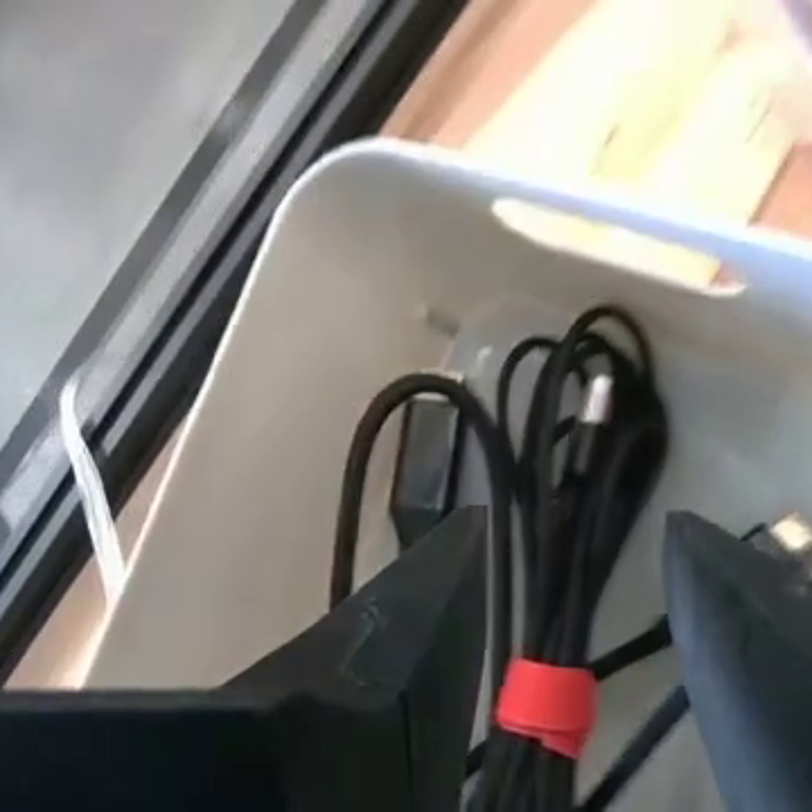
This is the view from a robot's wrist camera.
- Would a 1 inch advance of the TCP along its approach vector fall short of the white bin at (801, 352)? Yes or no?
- Yes
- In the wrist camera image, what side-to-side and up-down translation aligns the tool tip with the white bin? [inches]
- Right by 2.3 inches; up by 0.4 inches
